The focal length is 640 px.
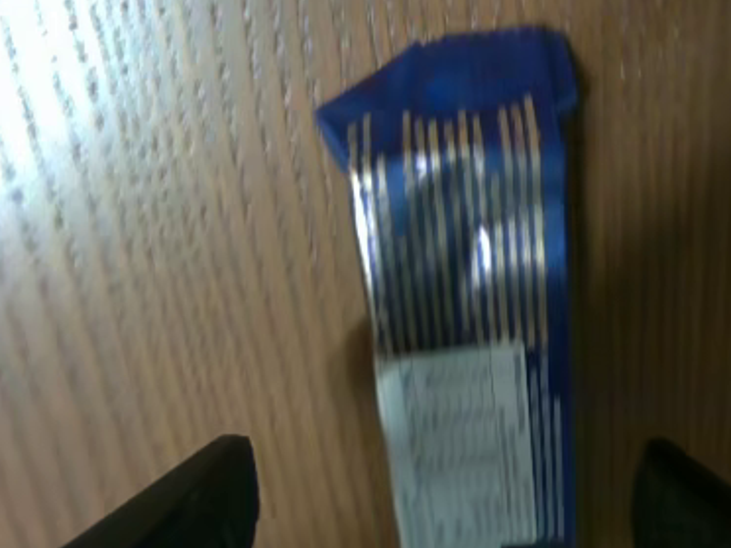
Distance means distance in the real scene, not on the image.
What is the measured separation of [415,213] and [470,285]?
14mm

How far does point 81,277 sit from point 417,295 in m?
0.06

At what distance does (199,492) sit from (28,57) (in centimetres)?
7.2

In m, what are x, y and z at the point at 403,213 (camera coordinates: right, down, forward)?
(0.006, -0.009, 0.094)

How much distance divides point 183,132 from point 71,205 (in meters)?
0.02

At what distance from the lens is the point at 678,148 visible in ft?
0.35

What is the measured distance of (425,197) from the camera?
9.3cm

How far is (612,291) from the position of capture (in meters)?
0.12

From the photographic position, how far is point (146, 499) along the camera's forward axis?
3.02 inches

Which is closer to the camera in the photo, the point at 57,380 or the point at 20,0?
the point at 20,0

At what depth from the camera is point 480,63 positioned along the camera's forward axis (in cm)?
9.7

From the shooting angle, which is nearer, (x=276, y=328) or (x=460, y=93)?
(x=460, y=93)

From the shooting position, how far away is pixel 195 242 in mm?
115

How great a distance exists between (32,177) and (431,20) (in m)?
0.07

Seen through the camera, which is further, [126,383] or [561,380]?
[126,383]

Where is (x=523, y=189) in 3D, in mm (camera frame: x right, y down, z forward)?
(23, -12, 92)

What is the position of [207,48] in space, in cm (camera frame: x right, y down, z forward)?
(-2.5, -3.6, 10.2)

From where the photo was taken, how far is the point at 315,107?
105 millimetres

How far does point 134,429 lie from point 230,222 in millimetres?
47

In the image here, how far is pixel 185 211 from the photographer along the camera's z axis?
113mm

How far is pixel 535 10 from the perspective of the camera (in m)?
0.10
